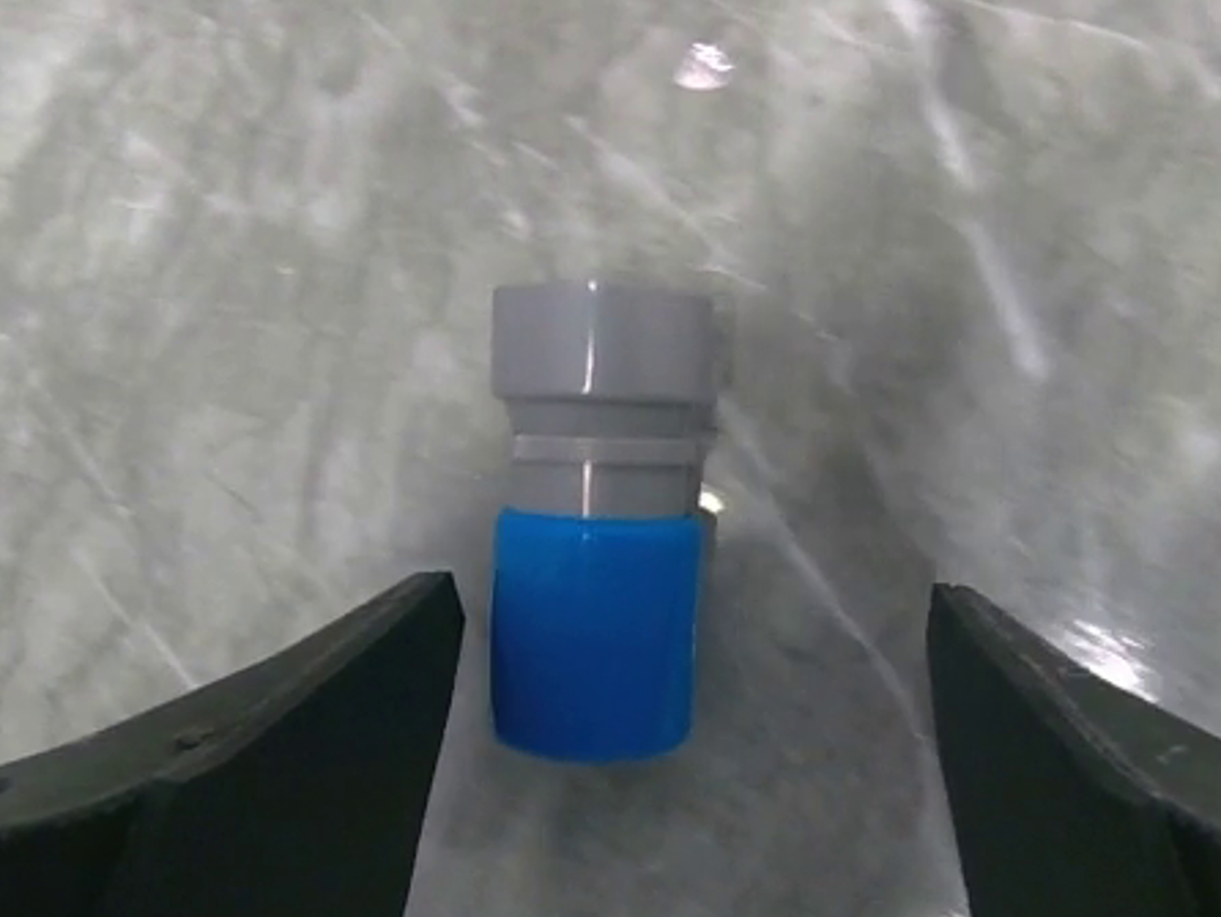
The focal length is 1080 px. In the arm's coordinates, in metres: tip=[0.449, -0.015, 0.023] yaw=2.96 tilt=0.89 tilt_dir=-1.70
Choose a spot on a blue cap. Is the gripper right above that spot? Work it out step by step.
Blue cap: at (595, 592)
Going straight down, the gripper lands at: (693, 604)
Gap right in the picture ~ -0.011 m
Gap up in the picture ~ 0.003 m
Picture right, in the arm's axes = (cos(yaw), sin(yaw)) = (cos(2.96), sin(2.96)) = (-0.984, 0.181)
Picture up, in the arm's axes = (-sin(yaw), cos(yaw)) = (-0.181, -0.984)
Move = gap right * picture right + gap up * picture up = -0.011 * (-0.984, 0.181) + 0.003 * (-0.181, -0.984) = (0.010, -0.005) m
Target = tip + move = (0.449, -0.015) + (0.010, -0.005) = (0.459, -0.020) m
Distance to move = sqrt(0.010**2 + (-0.005)**2) = 0.011 m
Lined up (within 0.02 m)? 0.011 < 0.02, so yes
